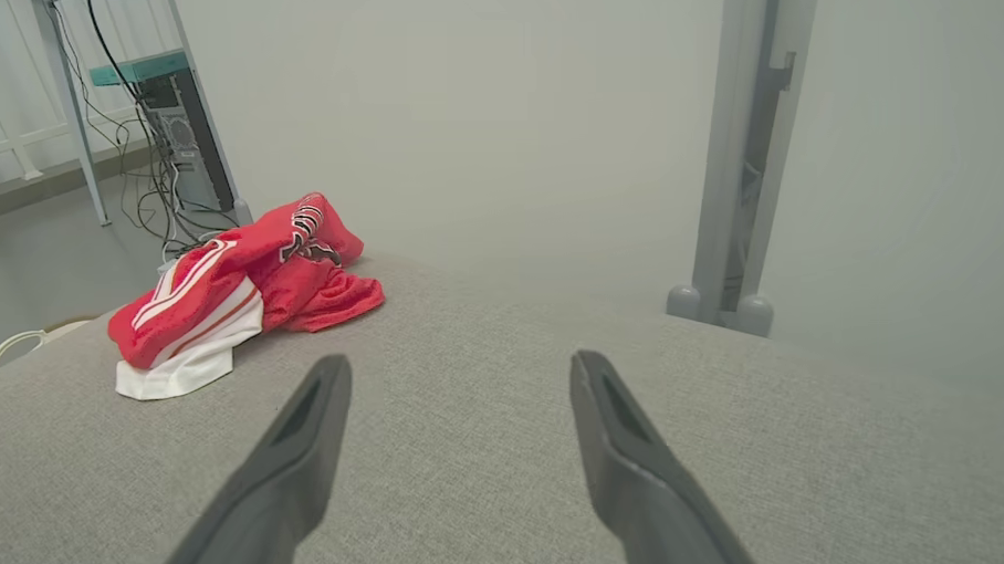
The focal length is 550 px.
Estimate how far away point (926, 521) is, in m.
0.228
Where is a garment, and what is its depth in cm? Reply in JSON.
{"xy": [221, 304], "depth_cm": 38.6}
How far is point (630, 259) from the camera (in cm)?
69.7
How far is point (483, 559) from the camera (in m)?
0.234
